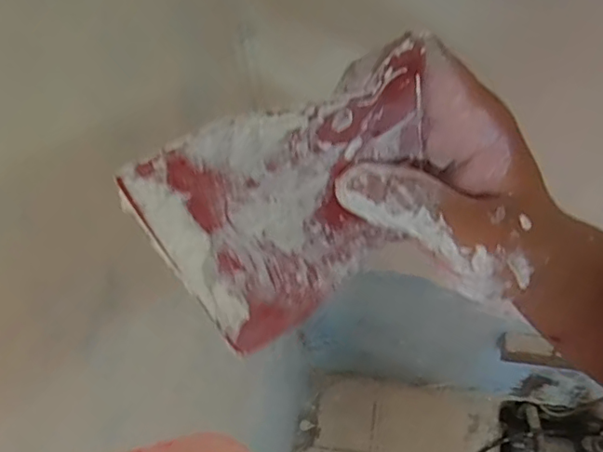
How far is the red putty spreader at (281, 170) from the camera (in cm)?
21.5
